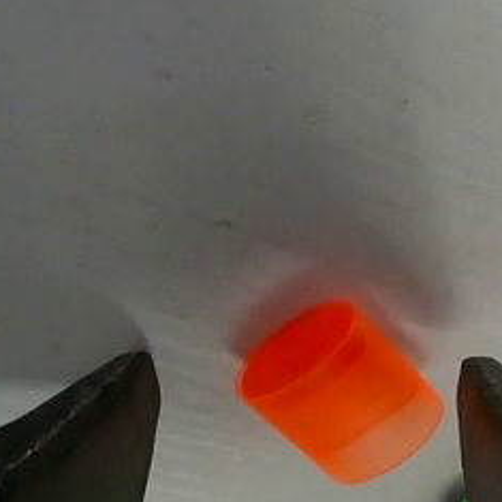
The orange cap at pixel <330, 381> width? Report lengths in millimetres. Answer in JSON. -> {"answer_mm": 33}
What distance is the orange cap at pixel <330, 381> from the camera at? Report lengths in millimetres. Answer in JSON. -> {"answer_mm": 142}
